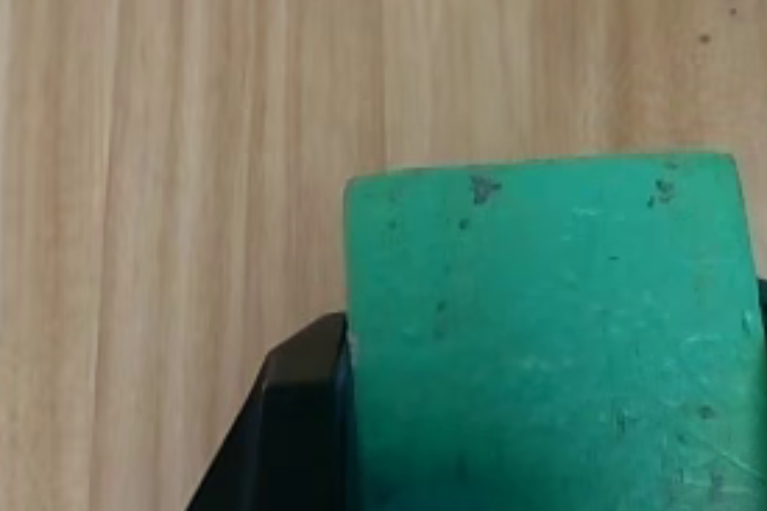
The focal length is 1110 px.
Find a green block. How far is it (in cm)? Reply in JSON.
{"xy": [562, 367], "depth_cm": 10.4}
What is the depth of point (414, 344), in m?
0.106
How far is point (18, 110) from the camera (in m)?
0.231
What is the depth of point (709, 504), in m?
0.099
